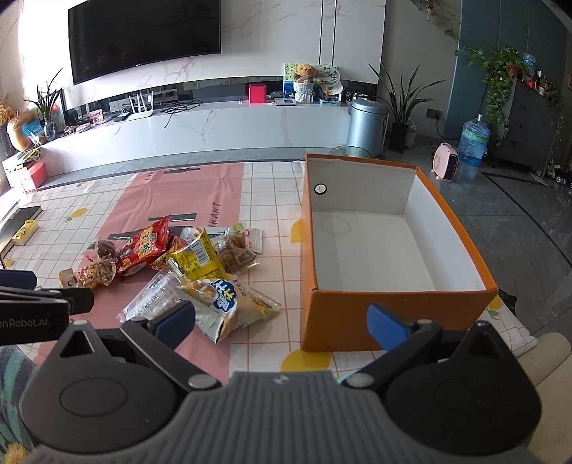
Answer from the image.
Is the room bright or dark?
The room is bright and evenly lit.
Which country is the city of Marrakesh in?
Morocco
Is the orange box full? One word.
No
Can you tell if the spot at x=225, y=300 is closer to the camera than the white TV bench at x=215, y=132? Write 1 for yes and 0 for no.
1
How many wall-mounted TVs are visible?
Just one
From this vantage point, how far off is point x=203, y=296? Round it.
Approximately 28 cm.
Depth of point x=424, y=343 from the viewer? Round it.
Approximately 7 cm.
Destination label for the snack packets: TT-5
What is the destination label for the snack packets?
The snack packets should go to TT-5.
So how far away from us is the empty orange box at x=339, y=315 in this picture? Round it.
Approximately 24 cm.
